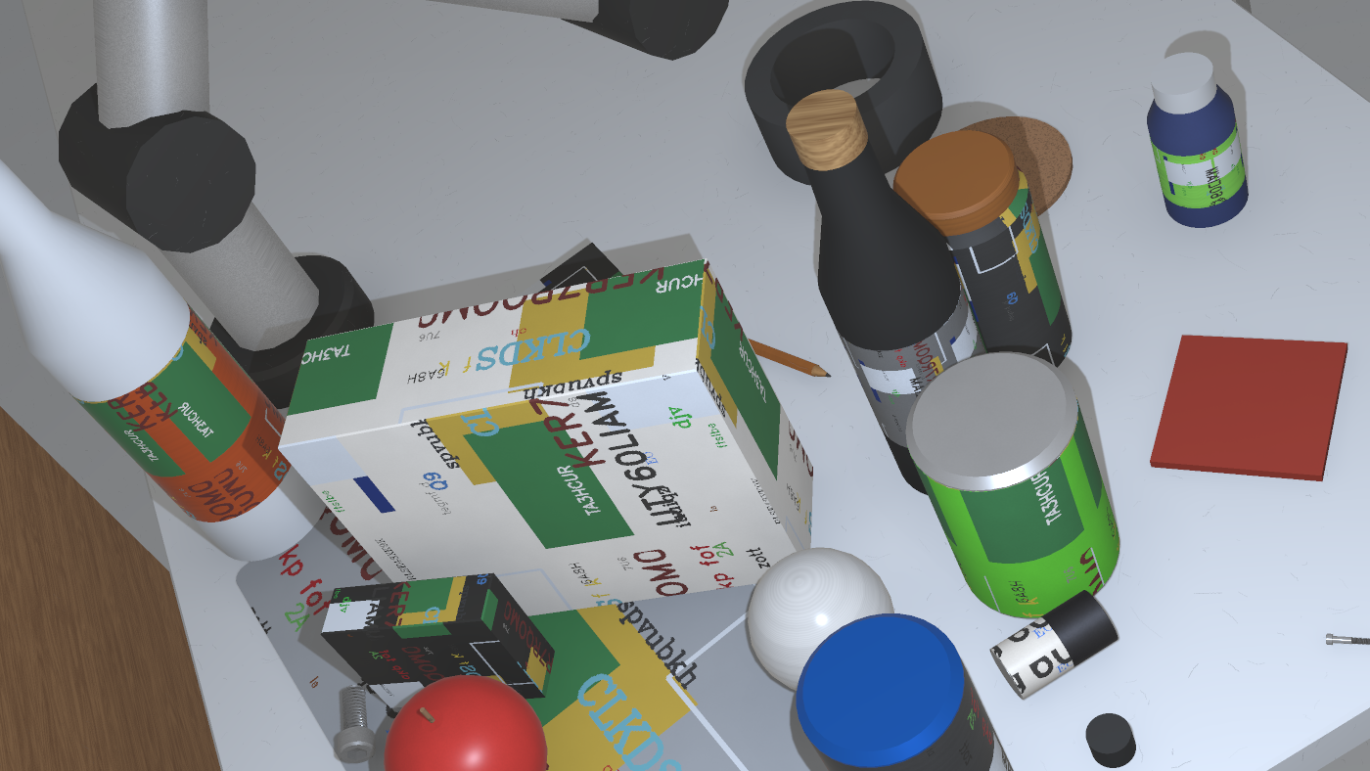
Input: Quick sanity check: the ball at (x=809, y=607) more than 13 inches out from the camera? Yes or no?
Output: Yes
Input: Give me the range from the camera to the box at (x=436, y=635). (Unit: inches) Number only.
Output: 33.1
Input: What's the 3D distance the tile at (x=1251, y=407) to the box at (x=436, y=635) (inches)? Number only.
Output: 15.7
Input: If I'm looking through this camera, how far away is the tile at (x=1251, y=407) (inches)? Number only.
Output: 32.8
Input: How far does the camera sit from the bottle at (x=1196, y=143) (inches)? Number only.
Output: 34.4
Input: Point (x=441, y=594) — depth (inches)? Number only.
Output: 33.2
